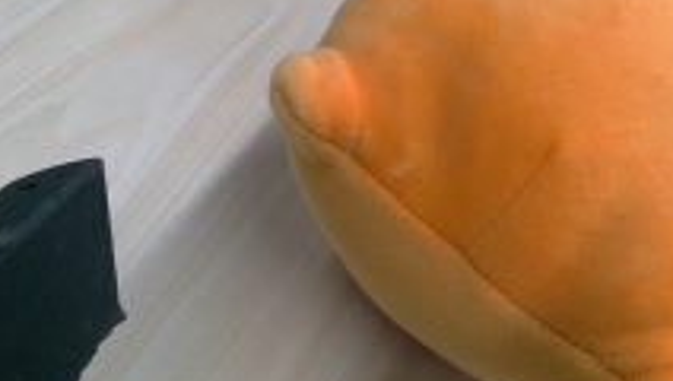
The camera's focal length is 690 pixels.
Query: Can you see whether the plush at pixel (573, 128) or the spot at (195, 11) is farther from the camera?
Result: the spot at (195, 11)
Query: Given the spot at (293, 115) and the spot at (188, 331), return the one closer to the camera.
Result: the spot at (293, 115)
Query: Need depth of the spot at (630, 252) from the camera.
Result: ~123 mm
Query: depth of the spot at (563, 157)
Result: ~124 mm
Query: Find the distance between the spot at (490, 30) and the camera.
Result: ~132 mm
Query: What depth would a depth sensor at the camera report for the spot at (344, 125)?
Result: ~139 mm
Query: Tell me how far it is between the plush at pixel (573, 128) and the spot at (293, 115).
Result: ~54 mm
